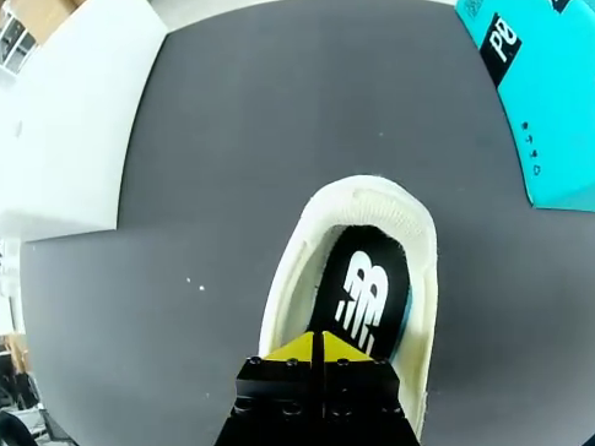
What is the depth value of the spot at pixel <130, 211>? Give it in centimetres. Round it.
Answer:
23
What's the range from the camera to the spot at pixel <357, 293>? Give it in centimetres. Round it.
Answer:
13
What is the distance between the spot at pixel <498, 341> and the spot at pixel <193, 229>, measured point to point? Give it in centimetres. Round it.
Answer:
28
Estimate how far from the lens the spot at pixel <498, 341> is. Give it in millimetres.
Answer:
150
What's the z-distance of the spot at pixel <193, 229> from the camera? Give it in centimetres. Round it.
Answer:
21
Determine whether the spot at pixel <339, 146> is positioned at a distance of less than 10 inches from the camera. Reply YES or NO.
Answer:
YES
